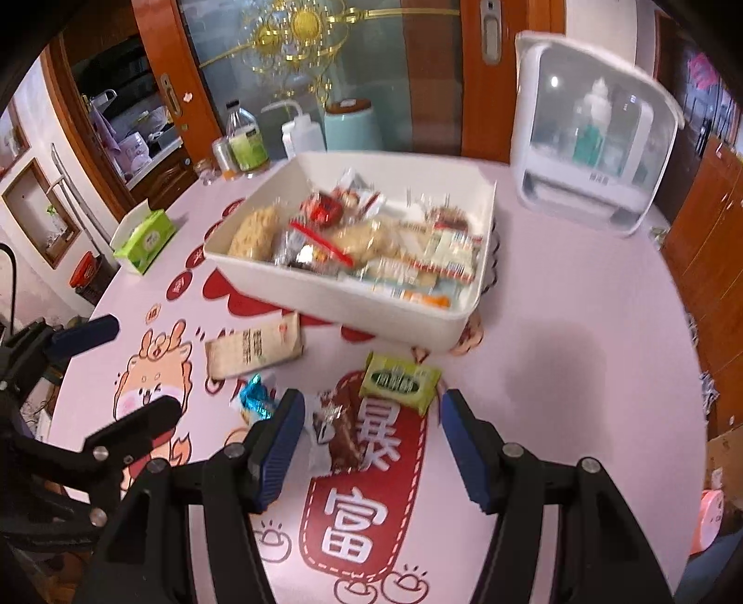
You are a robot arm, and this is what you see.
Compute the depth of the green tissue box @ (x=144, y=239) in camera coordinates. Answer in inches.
16.6
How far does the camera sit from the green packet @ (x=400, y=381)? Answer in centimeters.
25.8
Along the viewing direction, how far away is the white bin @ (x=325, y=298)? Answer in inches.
10.5
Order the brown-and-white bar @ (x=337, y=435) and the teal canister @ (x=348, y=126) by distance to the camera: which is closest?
brown-and-white bar
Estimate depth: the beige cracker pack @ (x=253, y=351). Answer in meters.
0.297
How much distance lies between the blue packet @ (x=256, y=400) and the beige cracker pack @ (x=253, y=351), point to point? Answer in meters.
0.062
